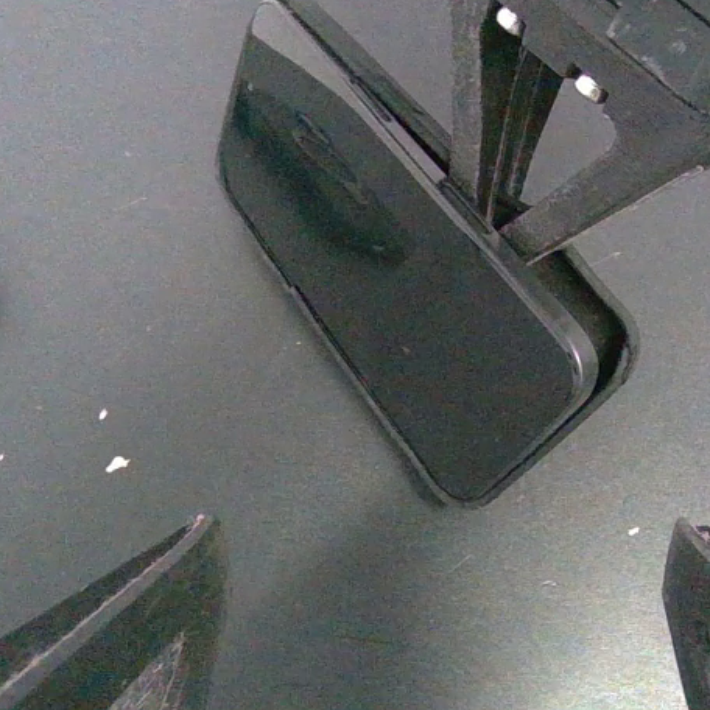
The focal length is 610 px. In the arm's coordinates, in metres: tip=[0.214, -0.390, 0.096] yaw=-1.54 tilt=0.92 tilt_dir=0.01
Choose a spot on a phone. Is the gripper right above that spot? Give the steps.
Phone: pixel (478, 352)
Where the gripper would land: (441, 603)
Error right in the picture ≈ 0.008 m
Error up in the picture ≈ 0.054 m
Picture right, in the arm's axes = (cos(yaw), sin(yaw)) = (cos(-1.54), sin(-1.54)) = (0.031, -1.000)
Picture up, in the arm's axes = (-sin(yaw), cos(yaw)) = (1.000, 0.031)
Move = error right * picture right + error up * picture up = 0.008 * (0.031, -1.000) + 0.054 * (1.000, 0.031) = (0.054, -0.006) m
Target = tip + move = (0.214, -0.390) + (0.054, -0.006) = (0.268, -0.396) m
Distance to move = sqrt(0.054^2 + (-0.006)^2) = 0.054 m
Lined up (within 0.02 m)? 0.054 >= 0.02, so no
